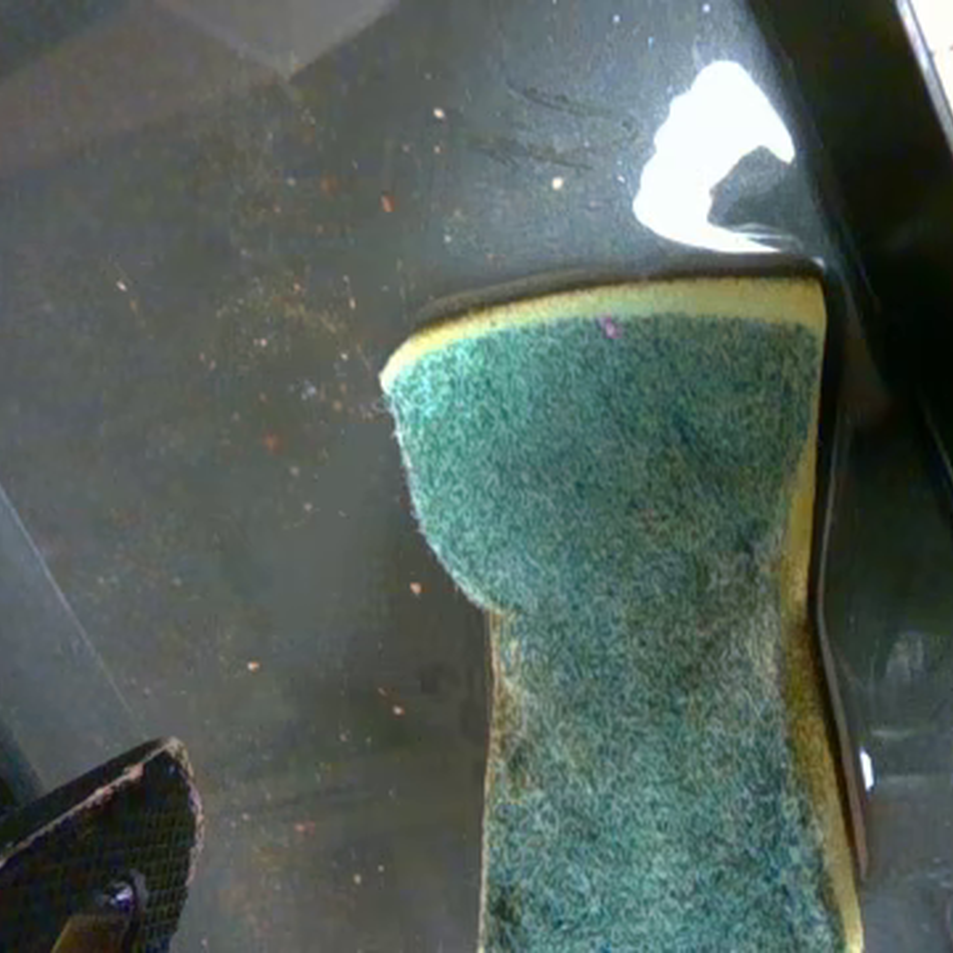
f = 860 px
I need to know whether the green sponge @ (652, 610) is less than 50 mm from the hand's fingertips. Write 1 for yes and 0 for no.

1

